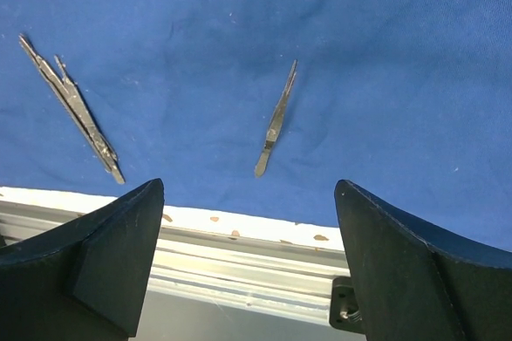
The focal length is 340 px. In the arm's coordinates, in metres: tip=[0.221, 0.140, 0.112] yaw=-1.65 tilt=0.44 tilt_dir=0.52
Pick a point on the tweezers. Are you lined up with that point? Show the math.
Tweezers: pixel (275, 127)
Spot straight below the gripper: (287, 104)
Error right in the picture ≈ -0.008 m
Error up in the picture ≈ -0.019 m
Picture right, in the arm's axes = (cos(yaw), sin(yaw)) = (cos(-1.65), sin(-1.65)) = (-0.079, -0.997)
Picture up, in the arm's axes = (-sin(yaw), cos(yaw)) = (0.997, -0.079)
Move = error right * picture right + error up * picture up = -0.008 * (-0.079, -0.997) + (-0.019) * (0.997, -0.079) = (-0.018, 0.009) m
Goal = tip + move = (0.221, 0.140) + (-0.018, 0.009) = (0.203, 0.149) m
Length of the move = sqrt((-0.018)^2 + 0.009^2) = 0.02012 m
Lined up (within 0.02 m)? 0.02012 >= 0.02, so no
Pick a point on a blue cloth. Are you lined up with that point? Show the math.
Blue cloth: pixel (178, 30)
Spot straight below the gripper: (287, 104)
Error right in the picture ≈ -0.072 m
Error up in the picture ≈ 0.046 m
Picture right, in the arm's axes = (cos(yaw), sin(yaw)) = (cos(-1.65), sin(-1.65)) = (-0.079, -0.997)
Picture up, in the arm's axes = (-sin(yaw), cos(yaw)) = (0.997, -0.079)
Move = error right * picture right + error up * picture up = -0.072 * (-0.079, -0.997) + 0.046 * (0.997, -0.079) = (0.052, 0.068) m
Goal = tip + move = (0.221, 0.140) + (0.052, 0.068) = (0.273, 0.208) m
Length of the move = sqrt(0.052^2 + 0.068^2) = 0.086 m
Lined up (within 0.02 m)? 0.086 >= 0.02, so no
